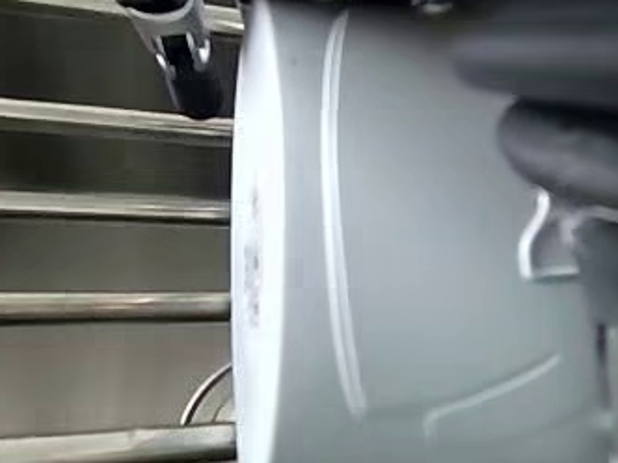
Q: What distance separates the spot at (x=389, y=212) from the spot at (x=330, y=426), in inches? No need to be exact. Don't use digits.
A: one inch
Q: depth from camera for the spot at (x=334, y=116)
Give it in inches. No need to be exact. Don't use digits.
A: three inches
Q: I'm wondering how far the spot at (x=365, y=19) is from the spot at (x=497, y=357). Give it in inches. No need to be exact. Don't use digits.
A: two inches
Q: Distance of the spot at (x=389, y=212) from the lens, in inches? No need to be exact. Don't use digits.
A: three inches
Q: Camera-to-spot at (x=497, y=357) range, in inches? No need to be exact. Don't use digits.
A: three inches
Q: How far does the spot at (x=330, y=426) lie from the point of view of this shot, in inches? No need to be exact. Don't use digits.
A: three inches
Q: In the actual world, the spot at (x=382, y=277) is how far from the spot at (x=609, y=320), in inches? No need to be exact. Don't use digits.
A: one inch
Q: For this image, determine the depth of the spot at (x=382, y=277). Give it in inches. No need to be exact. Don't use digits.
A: three inches
